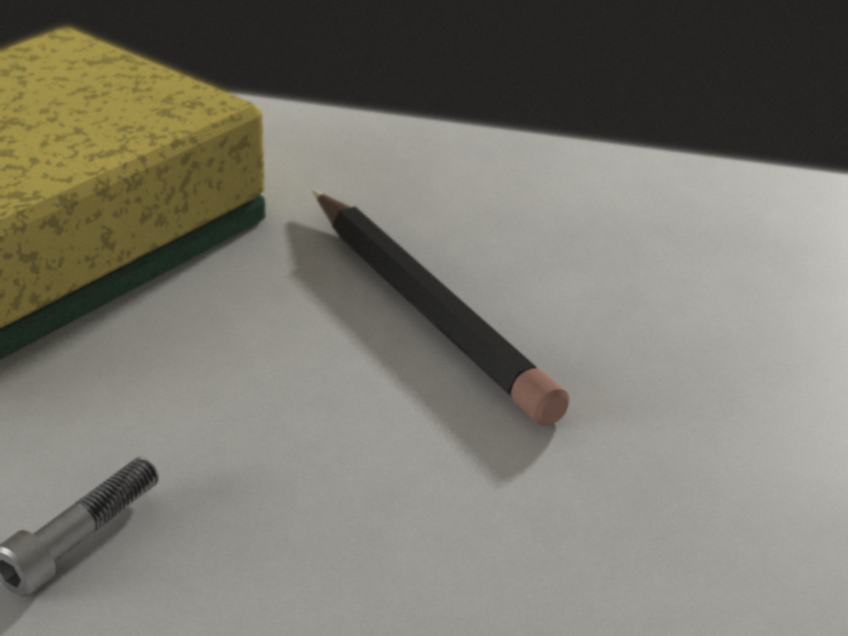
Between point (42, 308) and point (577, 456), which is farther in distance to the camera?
point (42, 308)

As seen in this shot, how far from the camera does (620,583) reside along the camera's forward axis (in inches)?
9.80

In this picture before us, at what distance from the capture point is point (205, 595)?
244mm

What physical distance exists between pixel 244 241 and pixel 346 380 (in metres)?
0.057

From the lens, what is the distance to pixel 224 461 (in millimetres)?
272

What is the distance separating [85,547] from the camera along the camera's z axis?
0.252 m

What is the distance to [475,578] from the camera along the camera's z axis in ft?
0.817

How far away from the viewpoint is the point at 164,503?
26.2 centimetres

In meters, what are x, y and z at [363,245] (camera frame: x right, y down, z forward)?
(-0.013, -0.016, 0.326)

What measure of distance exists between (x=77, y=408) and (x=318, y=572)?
6.4cm

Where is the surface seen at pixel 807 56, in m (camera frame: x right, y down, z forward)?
(0.679, -0.463, 2.695)

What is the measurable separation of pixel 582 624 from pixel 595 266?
0.361 feet

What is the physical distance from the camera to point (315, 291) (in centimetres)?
32.0

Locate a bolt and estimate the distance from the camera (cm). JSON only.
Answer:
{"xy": [70, 527], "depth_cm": 24.6}

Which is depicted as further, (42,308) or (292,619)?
(42,308)

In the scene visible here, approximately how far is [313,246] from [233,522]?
0.093 meters

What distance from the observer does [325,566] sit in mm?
250
